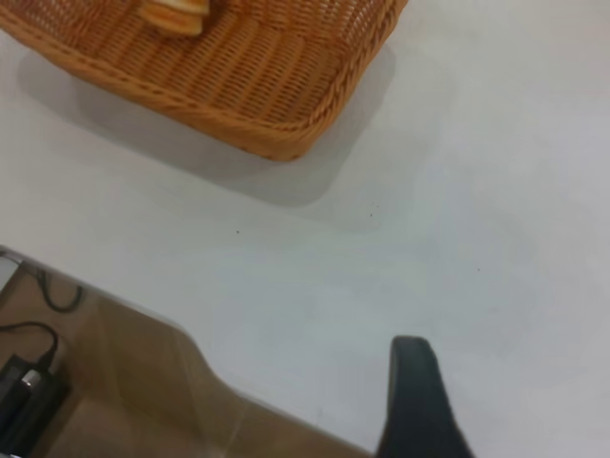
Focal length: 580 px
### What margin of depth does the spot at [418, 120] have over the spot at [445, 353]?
around 8.1 cm

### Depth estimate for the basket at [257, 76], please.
around 50.2 cm

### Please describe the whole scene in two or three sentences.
A brown woven basket containing a partly visible tan and cream item rests on a white table at the upper left. Most of the remaining tabletop is bare, apart from a few tiny dark specks. Below the edge of the table, at the lower left, a brownish floor, dark cables and a black device are visible.

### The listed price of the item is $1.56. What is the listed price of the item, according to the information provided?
The price is $1.56.

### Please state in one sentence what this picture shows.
The picture shows a white tabletop with part of a brown woven basket on it, viewed from above, with a dark gripper finger at the lower edge.

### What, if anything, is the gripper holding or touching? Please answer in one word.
Nothing

